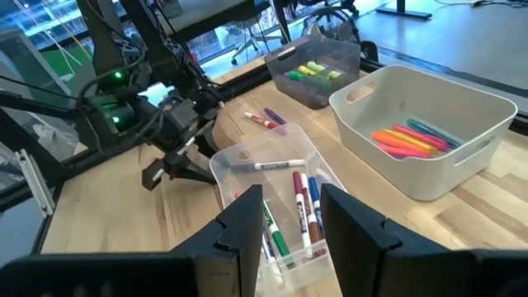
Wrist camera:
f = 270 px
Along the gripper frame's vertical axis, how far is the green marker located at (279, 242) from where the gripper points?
down by 17.2 centimetres

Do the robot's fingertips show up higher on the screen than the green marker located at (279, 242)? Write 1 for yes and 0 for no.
1

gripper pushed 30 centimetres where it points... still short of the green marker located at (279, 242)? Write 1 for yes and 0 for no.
0

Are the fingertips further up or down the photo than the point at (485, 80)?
down

